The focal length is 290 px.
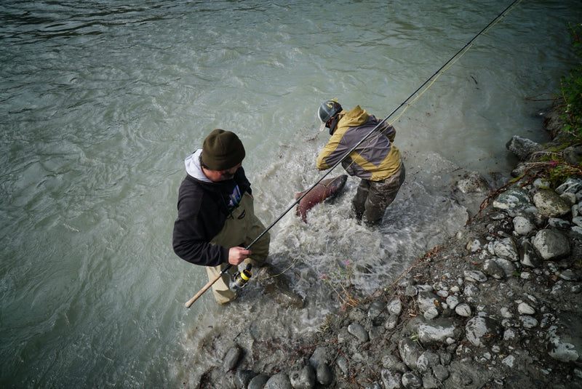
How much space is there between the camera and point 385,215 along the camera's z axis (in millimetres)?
5430

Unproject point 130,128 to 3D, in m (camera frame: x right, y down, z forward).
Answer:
(-4.37, -1.80, 7.86)

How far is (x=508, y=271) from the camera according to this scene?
3.34 metres

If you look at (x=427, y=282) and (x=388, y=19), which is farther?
(x=388, y=19)

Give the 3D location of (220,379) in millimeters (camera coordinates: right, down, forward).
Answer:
(-891, 2330, 3623)

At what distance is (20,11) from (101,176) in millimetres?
16336

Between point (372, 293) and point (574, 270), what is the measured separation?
7.34 feet

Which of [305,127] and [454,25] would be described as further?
[454,25]

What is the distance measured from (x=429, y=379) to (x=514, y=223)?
2414mm

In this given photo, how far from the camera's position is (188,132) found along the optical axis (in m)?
7.75

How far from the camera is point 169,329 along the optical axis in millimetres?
4355

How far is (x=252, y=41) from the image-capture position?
11.5 meters

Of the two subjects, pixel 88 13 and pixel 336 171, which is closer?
pixel 336 171

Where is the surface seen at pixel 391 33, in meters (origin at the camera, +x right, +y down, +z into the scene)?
(3.87, -6.21, 11.09)

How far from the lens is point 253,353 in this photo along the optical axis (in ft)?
12.5

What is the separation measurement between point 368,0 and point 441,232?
1337 cm

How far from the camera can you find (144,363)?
4.02 metres

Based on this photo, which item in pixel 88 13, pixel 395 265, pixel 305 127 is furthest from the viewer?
pixel 88 13

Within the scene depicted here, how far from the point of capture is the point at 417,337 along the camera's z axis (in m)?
3.04

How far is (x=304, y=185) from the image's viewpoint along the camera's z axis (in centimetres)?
637

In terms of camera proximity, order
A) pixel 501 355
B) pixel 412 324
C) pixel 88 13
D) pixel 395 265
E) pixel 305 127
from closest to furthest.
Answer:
pixel 501 355 → pixel 412 324 → pixel 395 265 → pixel 305 127 → pixel 88 13

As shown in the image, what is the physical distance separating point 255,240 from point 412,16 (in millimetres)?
12728

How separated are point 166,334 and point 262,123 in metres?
5.55
